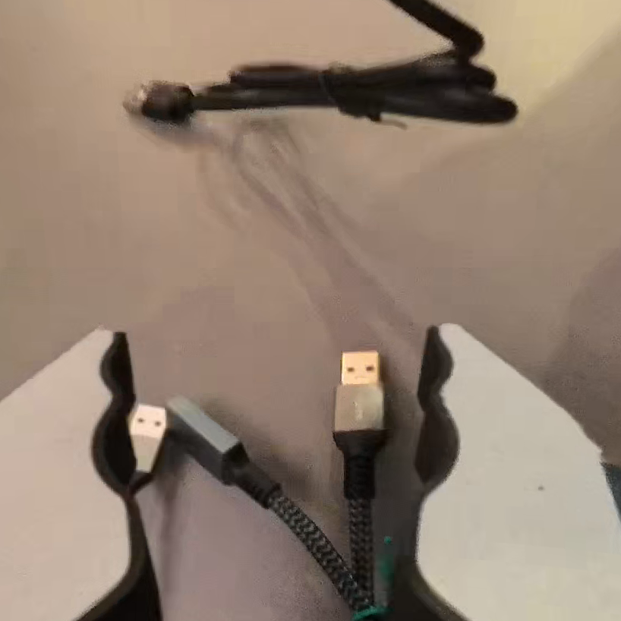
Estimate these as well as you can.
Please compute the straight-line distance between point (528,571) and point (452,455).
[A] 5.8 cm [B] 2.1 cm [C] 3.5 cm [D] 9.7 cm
[B] 2.1 cm

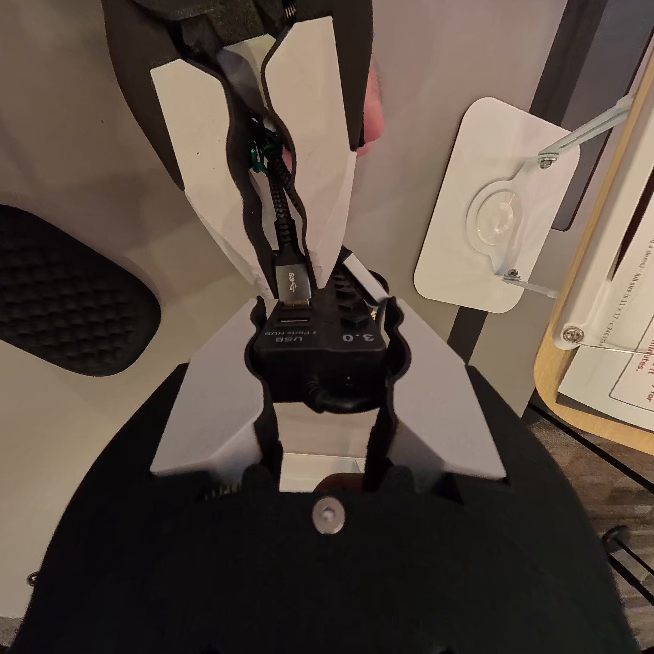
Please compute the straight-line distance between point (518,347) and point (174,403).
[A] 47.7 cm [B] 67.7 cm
[A] 47.7 cm

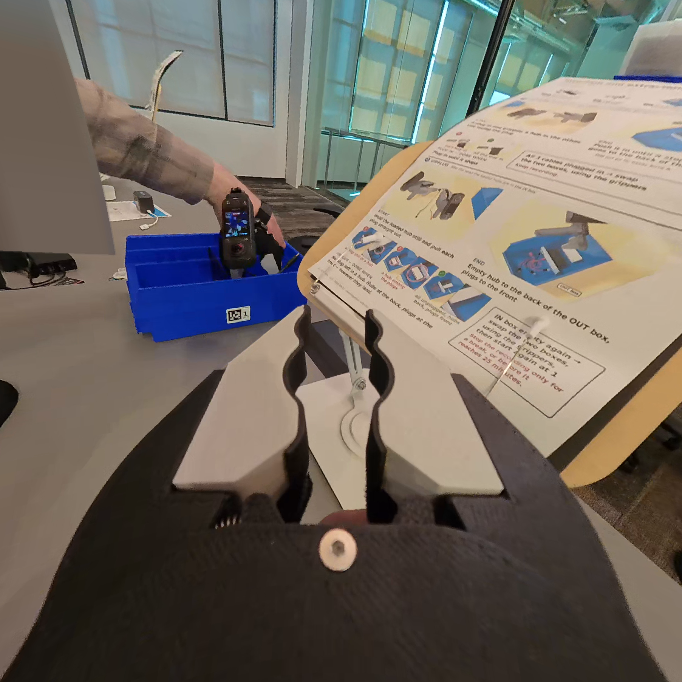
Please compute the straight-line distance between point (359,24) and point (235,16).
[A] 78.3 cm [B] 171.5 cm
[B] 171.5 cm

